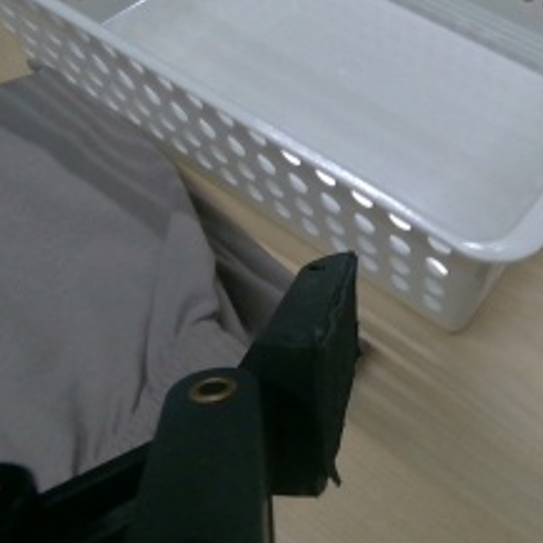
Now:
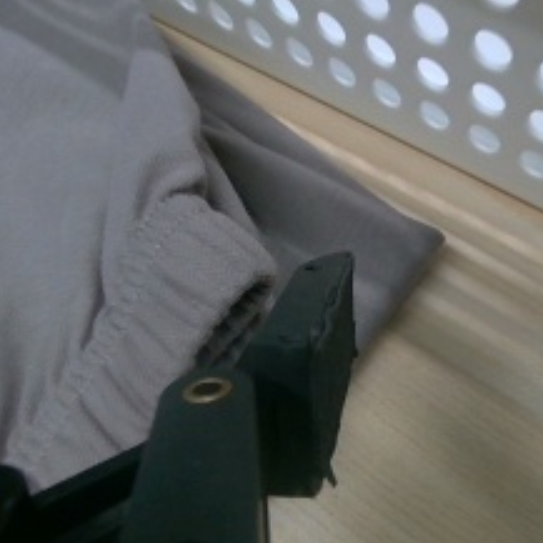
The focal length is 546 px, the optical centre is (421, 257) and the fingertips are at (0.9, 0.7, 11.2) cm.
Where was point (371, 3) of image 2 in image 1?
[329, 204]
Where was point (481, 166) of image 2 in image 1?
[400, 295]
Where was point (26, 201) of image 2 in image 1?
[85, 302]
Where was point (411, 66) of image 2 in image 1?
[354, 237]
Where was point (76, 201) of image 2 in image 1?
[125, 308]
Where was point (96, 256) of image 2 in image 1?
[142, 352]
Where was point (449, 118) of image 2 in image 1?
[378, 267]
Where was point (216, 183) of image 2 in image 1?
[224, 310]
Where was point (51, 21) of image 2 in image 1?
[106, 167]
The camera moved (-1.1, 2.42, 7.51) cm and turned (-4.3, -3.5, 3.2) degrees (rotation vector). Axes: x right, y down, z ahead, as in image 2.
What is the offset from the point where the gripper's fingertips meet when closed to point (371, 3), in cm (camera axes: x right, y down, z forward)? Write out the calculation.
Same point in image 1: (329, 204)
Lens distortion: small
Without the rotation = (329, 204) rotated by (4.3, 3.5, -3.2) degrees = (358, 167)
Parallax in y = 167 − 3 = 164 px
Pixels from centre = 167 − 257 = -90 px
Depth = (focal length × move down − pixels from centre × move ahead) / parallax = (546 × 2.42 − (-90) × 7.51) / 164 = (1321.32 − (-675.9)) / 164 = 1997.22 / 164 = 12.2 cm
Right of the camera = (x − centre x) × depth / focal length = (371 − 421) × 12.2 / 546 = -1.1 cm
Down from the camera = (y − centre y) × depth / focal length = (3 − 257) × 12.2 / 546 = -5.7 cm
Offset = (right, down, depth) − fingertips = (-1.1, -5.7, 12.2) − (0.9, 0.7, 11.2) = (-2.0, -6.4, 1.0) cm
If I closed now, would that point be between the fingertips? no
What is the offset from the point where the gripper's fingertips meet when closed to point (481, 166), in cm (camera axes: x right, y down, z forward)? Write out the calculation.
Same point in image 1: (400, 295)
Lens distortion: small
Without the rotation = (400, 295) rotated by (4.3, 3.5, -3.2) degrees = (434, 254)
Parallax in y = 254 − 166 = 88 px
Pixels from centre = 254 − 257 = -3 px
Depth = (focal length × move down − pixels from centre × move ahead) / parallax = (546 × 2.42 − (-3) × 7.51) / 88 = (1321.32 − (-22.53)) / 88 = 1343.85 / 88 = 15.3 cm
Right of the camera = (x − centre x) × depth / focal length = (481 − 421) × 15.3 / 546 = 1.7 cm
Down from the camera = (y − centre y) × depth / focal length = (166 − 257) × 15.3 / 546 = -2.5 cm
Offset = (right, down, depth) − fingertips = (1.7, -2.5, 15.3) − (0.9, 0.7, 11.2) = (0.8, -3.2, 4.1) cm
If I closed now, would that point be between the fingertips? no
